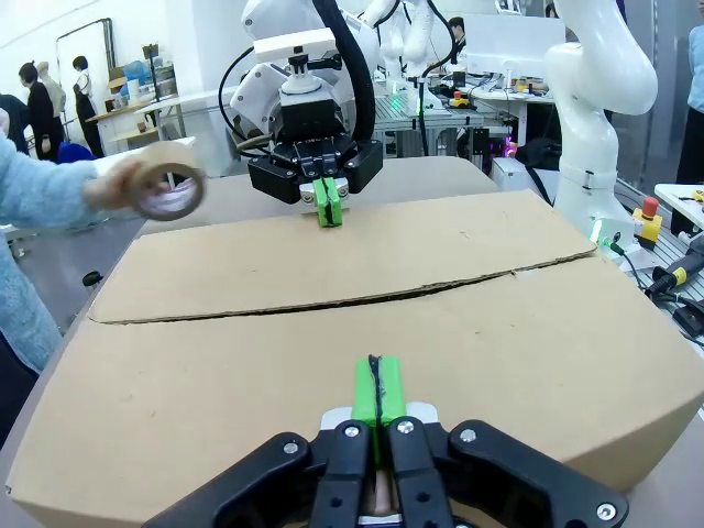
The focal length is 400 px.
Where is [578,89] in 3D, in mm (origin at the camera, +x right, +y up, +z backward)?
(383, 299, -541)

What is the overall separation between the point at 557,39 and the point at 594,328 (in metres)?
2.335

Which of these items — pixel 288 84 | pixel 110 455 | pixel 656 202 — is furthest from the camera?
pixel 656 202

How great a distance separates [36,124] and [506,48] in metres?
4.442

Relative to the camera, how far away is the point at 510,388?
152 millimetres

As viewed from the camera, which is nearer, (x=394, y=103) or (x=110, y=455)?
(x=110, y=455)

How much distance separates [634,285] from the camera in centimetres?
19.8

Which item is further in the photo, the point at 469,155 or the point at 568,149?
the point at 469,155

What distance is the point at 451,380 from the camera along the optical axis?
0.525 feet

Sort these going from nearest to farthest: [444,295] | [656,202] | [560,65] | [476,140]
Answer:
1. [444,295]
2. [560,65]
3. [656,202]
4. [476,140]

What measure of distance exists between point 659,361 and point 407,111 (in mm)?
2147

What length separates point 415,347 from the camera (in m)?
0.180

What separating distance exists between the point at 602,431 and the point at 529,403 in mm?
34

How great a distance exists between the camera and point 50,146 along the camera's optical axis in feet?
10.971

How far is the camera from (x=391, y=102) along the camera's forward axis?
2351 mm

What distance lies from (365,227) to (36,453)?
0.845ft

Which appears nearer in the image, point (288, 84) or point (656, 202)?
point (288, 84)

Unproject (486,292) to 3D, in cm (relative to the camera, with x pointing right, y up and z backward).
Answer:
(7.8, -1.3, -21.5)

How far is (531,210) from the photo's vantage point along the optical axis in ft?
0.991

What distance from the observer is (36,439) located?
0.426ft

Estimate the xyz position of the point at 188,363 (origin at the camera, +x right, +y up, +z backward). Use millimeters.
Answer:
(-76, -45, -176)

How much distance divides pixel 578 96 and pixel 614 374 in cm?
59.2

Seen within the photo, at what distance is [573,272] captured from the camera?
21.7 centimetres
